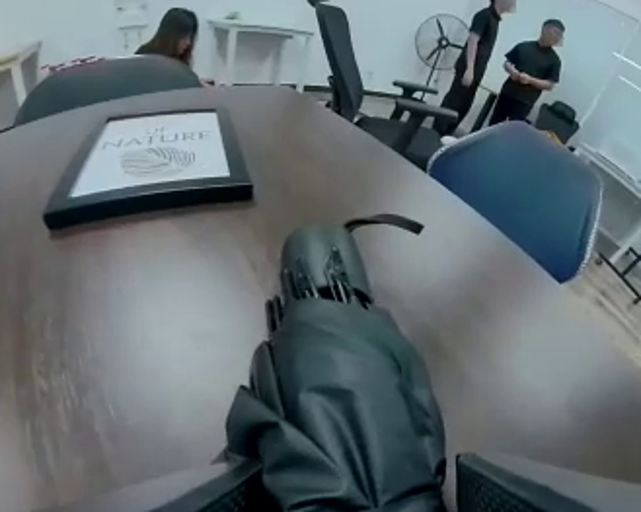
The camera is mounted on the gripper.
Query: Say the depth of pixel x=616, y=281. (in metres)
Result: 1.773 metres
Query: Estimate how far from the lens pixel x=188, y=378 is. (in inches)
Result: 4.5 inches
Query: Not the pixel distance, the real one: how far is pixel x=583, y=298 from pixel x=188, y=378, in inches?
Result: 88.4 inches
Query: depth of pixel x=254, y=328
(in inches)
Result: 5.5 inches
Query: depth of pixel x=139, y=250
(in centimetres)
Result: 16.6 centimetres
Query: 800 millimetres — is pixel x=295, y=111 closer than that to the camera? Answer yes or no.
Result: yes
